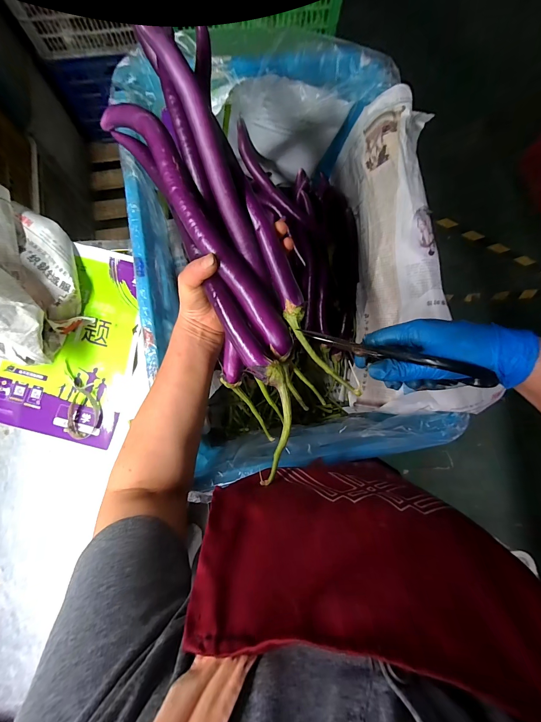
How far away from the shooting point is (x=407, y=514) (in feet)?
0.746

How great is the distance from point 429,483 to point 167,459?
1.311m

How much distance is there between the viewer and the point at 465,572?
19.0cm

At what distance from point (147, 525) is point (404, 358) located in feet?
0.881

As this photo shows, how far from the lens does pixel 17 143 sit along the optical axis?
0.833 m

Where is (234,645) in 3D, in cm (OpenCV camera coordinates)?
(-1.9, 15.1, 15.4)

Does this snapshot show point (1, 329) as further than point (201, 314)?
Yes

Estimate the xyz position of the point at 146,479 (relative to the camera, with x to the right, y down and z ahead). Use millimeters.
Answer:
(-125, 120, 291)

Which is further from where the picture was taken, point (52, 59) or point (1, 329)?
point (52, 59)

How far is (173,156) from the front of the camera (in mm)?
285

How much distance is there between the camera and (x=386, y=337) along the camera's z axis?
11.41 inches

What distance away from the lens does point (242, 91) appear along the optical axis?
44.7cm

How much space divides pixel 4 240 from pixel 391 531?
0.605 meters

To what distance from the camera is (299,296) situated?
30.5cm

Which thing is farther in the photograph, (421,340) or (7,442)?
(7,442)

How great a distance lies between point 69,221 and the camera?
3.250ft

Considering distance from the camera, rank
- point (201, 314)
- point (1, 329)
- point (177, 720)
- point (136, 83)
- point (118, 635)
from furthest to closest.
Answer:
point (136, 83), point (1, 329), point (201, 314), point (118, 635), point (177, 720)

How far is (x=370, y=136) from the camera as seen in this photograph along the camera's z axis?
0.467m

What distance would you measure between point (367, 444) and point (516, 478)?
4.318ft

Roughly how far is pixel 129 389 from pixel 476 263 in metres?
1.586

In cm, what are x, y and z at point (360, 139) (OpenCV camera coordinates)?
(15.5, -38.3, 50.2)

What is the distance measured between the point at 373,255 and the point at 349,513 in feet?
1.320

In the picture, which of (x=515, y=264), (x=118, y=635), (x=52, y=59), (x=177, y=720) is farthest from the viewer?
(x=515, y=264)
